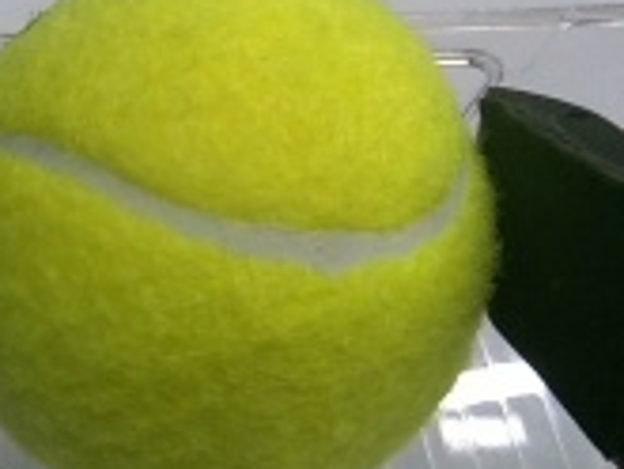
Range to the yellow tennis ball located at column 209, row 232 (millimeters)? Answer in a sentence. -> The z-distance from the camera to the yellow tennis ball located at column 209, row 232 is 65 mm.
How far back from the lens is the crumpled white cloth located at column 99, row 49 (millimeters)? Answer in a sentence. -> No crumpled white cloth in view, so I can't say.
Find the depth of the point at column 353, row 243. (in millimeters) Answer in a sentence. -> The range from the camera to the point at column 353, row 243 is 70 mm.
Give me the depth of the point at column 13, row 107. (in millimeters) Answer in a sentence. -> Looking through the camera, the point at column 13, row 107 is about 69 mm away.
